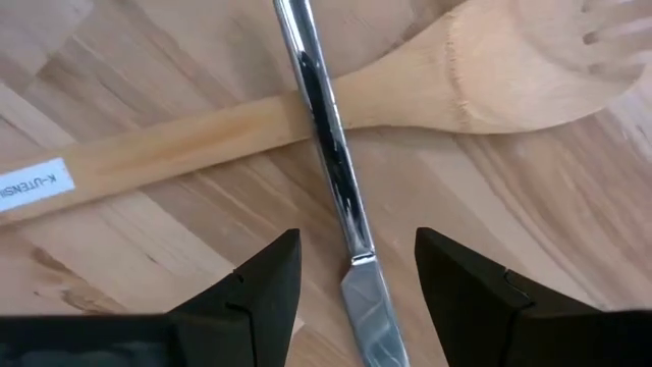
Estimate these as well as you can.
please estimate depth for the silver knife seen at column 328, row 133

4.9 inches

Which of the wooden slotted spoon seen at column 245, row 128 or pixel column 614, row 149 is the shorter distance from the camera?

The wooden slotted spoon seen at column 245, row 128

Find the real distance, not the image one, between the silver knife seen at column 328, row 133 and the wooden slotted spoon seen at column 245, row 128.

1.2 inches

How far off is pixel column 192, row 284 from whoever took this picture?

5.5 inches

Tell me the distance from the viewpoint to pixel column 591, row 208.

6.1 inches

